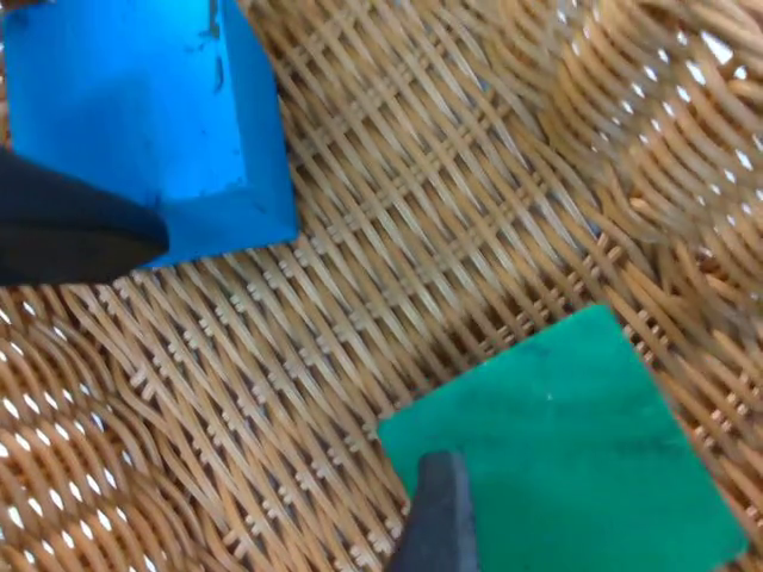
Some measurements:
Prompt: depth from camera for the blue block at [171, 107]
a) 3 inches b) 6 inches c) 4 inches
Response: b) 6 inches

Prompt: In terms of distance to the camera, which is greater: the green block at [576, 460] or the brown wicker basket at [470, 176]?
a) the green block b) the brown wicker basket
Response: b) the brown wicker basket

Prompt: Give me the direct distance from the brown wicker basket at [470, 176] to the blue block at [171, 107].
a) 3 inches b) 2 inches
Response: a) 3 inches

